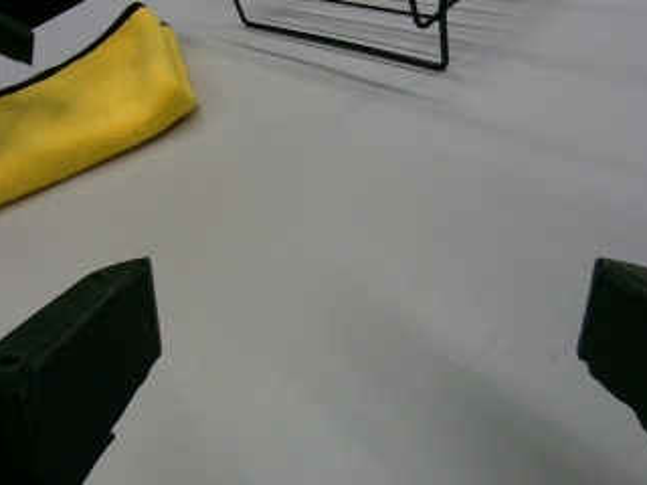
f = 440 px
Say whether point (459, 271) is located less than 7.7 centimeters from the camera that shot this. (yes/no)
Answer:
no
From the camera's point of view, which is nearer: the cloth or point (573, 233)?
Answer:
point (573, 233)
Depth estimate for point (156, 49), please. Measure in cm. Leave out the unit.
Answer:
30.7
